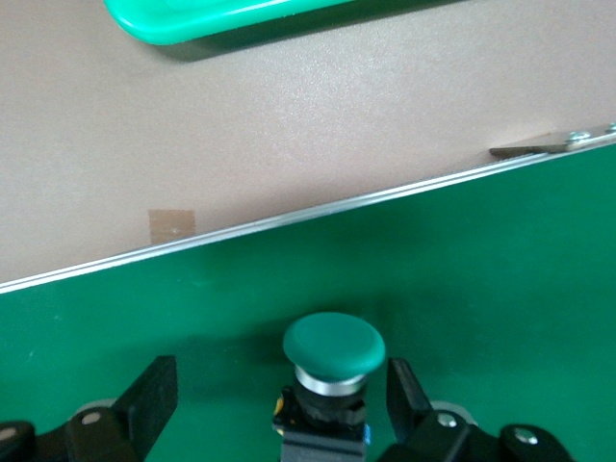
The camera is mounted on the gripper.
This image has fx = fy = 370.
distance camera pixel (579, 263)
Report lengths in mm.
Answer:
145 mm
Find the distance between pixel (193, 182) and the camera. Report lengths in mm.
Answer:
221 mm
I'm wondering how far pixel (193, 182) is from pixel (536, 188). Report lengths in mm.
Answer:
175 mm
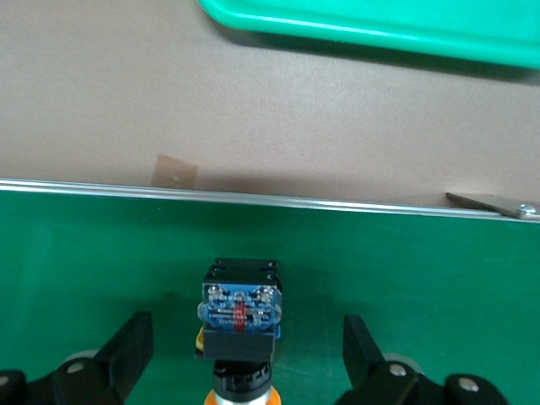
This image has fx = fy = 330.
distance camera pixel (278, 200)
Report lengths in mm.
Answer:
164 mm
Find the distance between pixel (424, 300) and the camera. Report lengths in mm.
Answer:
167 mm
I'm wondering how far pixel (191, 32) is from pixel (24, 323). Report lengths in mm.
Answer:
197 mm
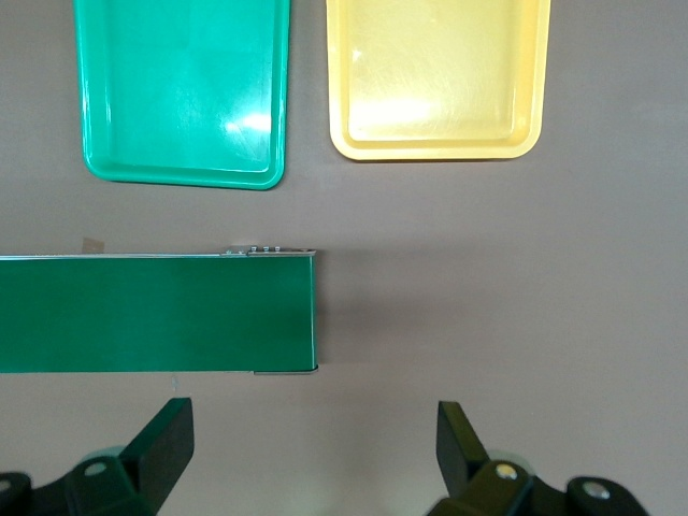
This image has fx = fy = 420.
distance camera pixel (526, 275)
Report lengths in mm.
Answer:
582 mm
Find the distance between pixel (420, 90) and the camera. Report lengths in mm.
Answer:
533 mm
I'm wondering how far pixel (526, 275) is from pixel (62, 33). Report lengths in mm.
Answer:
682 mm
